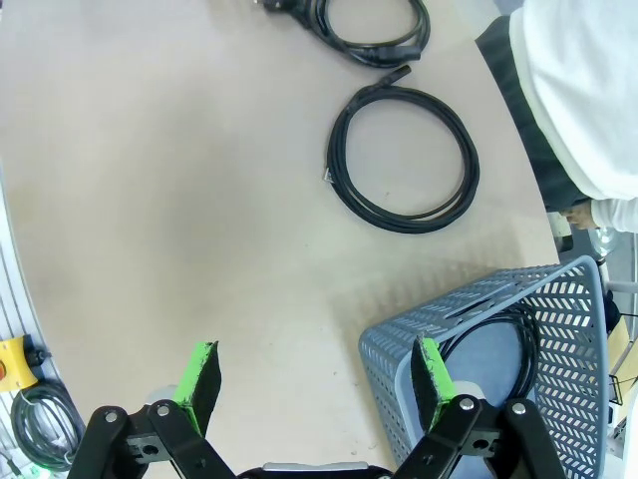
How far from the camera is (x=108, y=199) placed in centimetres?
30.9

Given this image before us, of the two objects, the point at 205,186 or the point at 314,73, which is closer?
the point at 205,186

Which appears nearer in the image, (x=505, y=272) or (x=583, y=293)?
(x=583, y=293)

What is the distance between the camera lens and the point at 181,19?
1.066ft

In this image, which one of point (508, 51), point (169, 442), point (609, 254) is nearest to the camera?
point (169, 442)

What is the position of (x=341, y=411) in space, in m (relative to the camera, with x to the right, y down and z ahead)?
(0.022, 0.168, 0.344)

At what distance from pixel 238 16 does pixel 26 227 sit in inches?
12.84

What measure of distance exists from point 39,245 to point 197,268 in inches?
7.13

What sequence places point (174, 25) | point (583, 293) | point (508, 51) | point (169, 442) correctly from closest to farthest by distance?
1. point (169, 442)
2. point (583, 293)
3. point (174, 25)
4. point (508, 51)

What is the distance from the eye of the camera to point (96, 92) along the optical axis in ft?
1.01

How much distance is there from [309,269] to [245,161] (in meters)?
0.12

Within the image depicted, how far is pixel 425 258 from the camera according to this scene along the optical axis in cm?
36.4

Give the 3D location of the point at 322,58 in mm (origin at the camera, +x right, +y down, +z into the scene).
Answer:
(3, -204, 351)

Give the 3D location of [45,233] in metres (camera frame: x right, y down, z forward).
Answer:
(-0.284, -0.015, 0.295)

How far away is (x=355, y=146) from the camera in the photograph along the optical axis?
35.4 centimetres

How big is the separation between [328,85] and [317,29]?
0.217 feet

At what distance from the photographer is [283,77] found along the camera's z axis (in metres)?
0.34

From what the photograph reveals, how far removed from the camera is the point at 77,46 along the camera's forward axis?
0.990ft

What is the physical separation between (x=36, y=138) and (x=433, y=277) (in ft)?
1.51

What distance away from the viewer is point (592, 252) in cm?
101.3

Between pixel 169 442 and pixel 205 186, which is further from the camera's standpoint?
pixel 205 186

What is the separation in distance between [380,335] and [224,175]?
0.21 m

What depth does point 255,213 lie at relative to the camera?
33.5 cm
